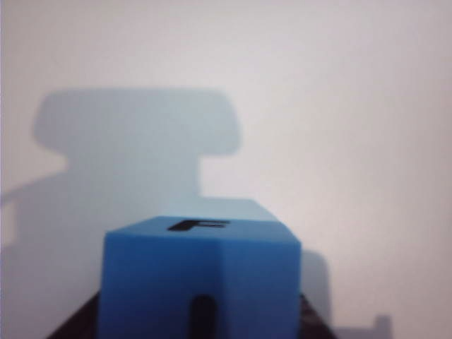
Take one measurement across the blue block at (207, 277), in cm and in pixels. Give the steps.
True span ≈ 4.8 cm
Edges: (102, 277), (299, 277)
Span in the image = 299 - 102 = 197 px
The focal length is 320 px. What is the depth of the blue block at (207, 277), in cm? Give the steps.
Distance from the camera = focal length × true span / span in the image = 320 × 4.8 / 197 = 7.8 cm
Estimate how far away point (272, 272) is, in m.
0.078
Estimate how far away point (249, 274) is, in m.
0.078
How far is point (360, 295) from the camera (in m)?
0.125
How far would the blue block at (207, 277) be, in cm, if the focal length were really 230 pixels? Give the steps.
Distance from the camera = focal length × true span / span in the image = 230 × 4.8 / 197 = 5.6 cm
